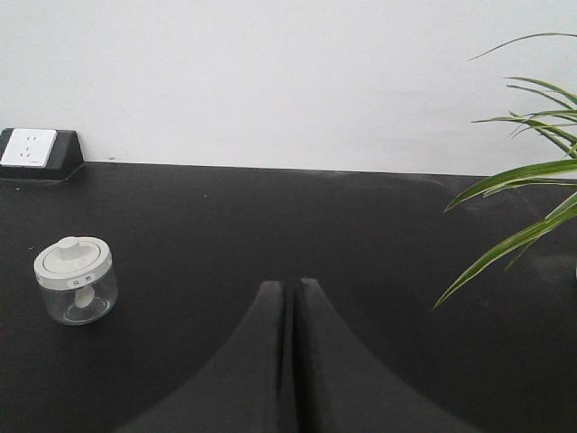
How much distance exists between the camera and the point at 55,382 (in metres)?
0.461

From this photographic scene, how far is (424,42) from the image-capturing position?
0.778 m

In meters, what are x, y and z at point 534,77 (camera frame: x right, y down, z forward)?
(0.451, -0.233, 0.806)

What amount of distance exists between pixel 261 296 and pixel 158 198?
72.5 centimetres

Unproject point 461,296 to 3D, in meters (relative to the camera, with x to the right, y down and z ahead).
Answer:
(0.230, 0.120, 0.583)

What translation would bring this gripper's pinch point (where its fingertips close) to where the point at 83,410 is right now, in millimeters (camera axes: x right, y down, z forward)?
(-197, 171, 314)

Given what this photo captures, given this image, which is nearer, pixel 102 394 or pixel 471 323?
pixel 102 394

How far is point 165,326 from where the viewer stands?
530mm

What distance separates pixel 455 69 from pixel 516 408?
578 millimetres

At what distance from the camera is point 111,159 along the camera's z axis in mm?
924

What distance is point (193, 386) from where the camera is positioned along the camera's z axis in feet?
0.222

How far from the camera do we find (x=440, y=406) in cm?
44.4

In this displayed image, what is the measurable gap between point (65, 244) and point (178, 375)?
7.58 inches

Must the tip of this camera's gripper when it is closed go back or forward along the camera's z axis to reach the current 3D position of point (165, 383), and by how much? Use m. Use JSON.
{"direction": "forward", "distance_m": 0.341}

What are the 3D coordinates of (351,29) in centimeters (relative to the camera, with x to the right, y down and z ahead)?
(11.3, -30.6, 77.0)

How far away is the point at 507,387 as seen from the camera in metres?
0.463

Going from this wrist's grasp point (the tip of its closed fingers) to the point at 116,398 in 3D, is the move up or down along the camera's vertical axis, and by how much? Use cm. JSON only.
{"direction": "down", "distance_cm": 16.4}

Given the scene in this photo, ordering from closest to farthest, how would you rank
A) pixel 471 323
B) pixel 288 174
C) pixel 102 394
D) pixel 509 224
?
pixel 102 394 < pixel 471 323 < pixel 509 224 < pixel 288 174

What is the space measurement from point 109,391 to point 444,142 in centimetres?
71.9

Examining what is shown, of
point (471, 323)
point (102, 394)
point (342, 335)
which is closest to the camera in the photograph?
point (342, 335)

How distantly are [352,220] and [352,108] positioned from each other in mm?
236

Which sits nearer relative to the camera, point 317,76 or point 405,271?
point 405,271

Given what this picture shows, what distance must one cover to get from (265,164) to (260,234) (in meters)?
0.249

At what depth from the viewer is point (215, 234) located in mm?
697

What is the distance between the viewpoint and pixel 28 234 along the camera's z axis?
27.20 inches

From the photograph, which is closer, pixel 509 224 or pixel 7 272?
pixel 7 272

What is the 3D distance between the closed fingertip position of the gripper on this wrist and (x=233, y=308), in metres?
0.451
